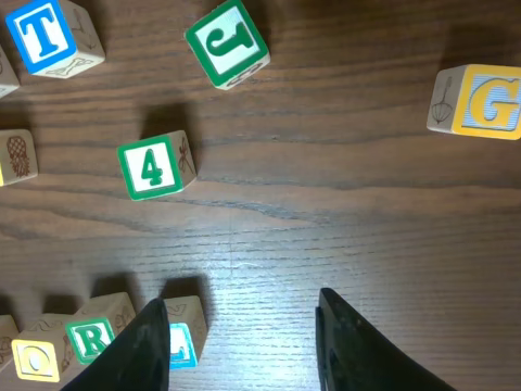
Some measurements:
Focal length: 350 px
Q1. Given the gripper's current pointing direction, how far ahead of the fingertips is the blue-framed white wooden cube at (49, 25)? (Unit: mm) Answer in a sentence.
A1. Counting only the direction the gripper points, the blue-framed white wooden cube at (49, 25) is ahead of the jaw tips by 116 mm.

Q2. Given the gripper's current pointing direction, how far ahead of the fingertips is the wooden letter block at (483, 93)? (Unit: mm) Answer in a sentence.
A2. Counting only the direction the gripper points, the wooden letter block at (483, 93) is ahead of the jaw tips by 84 mm.

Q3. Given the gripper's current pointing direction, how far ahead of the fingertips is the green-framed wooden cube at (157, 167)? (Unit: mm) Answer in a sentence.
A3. Counting only the direction the gripper points, the green-framed wooden cube at (157, 167) is ahead of the jaw tips by 97 mm.

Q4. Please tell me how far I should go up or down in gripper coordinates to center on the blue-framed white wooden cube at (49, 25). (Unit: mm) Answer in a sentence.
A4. The TCP, moving up or down in the end effector's frame to center on the blue-framed white wooden cube at (49, 25), needs to go 75 mm up.

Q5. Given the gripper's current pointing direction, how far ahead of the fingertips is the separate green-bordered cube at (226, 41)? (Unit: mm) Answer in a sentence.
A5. Counting only the direction the gripper points, the separate green-bordered cube at (226, 41) is ahead of the jaw tips by 104 mm.

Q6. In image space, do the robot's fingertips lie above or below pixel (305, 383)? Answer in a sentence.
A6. In the picture, the robot's fingertips are above pixel (305, 383).

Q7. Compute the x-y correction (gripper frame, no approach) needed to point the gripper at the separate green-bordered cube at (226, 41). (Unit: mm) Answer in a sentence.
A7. Aligning the claw with the separate green-bordered cube at (226, 41) in the gripper's own frame takes 4 mm left and 68 mm up.

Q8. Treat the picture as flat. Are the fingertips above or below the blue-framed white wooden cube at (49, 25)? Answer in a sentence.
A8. In the picture, the fingertips are below the blue-framed white wooden cube at (49, 25).

